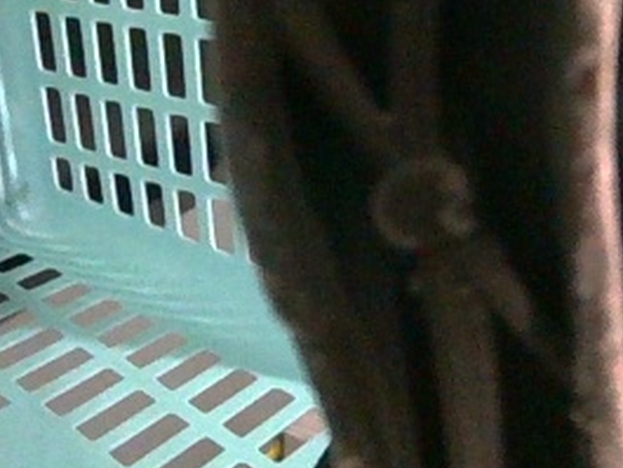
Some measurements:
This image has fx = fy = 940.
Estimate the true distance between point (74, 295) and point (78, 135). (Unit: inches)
Best guess: 2.2 inches.

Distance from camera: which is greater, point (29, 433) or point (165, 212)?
Point (165, 212) sits farther back.

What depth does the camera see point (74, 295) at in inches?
It's about 13.4 inches away.

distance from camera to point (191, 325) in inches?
Around 12.7 inches.

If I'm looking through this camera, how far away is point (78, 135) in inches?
Roughly 13.3 inches.

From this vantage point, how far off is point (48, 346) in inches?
The camera is 12.5 inches from point (48, 346).

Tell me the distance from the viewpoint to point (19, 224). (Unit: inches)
Approximately 14.2 inches.

